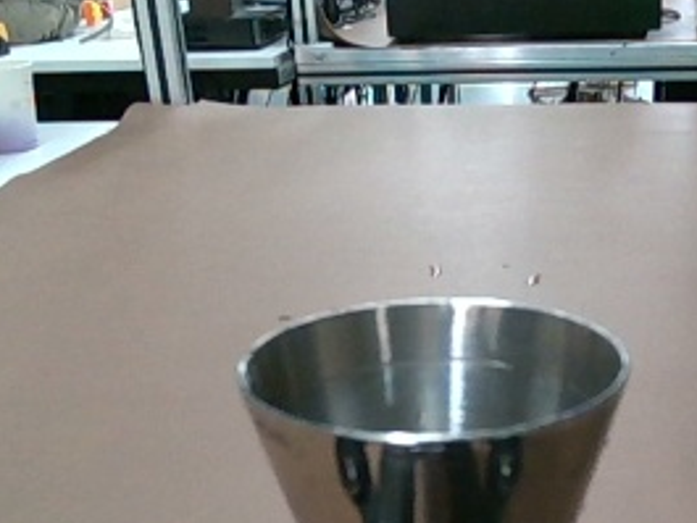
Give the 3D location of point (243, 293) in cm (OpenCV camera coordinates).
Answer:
(-6.4, 2.1, 65.6)

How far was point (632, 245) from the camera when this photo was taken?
0.687 meters

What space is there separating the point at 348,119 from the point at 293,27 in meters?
0.744

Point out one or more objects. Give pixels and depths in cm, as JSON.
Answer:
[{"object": "steel cup", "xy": [432, 442], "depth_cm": 10.3}]

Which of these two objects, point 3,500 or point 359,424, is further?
point 3,500

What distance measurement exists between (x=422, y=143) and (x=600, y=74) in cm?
80.2

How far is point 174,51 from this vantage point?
1.271 m

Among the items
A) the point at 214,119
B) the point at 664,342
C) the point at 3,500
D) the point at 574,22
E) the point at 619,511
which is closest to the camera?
the point at 619,511

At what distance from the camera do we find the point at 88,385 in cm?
54.0

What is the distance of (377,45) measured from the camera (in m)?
1.814

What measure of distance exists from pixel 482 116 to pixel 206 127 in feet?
0.998

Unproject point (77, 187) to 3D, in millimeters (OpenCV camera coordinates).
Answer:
(-231, -61, 948)

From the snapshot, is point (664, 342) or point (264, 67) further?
point (264, 67)

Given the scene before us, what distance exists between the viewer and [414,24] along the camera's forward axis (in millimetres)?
1805

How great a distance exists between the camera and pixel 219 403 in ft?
1.658

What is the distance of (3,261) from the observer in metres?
0.754

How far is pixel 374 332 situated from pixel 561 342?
0.085ft

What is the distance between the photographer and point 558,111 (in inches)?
45.89
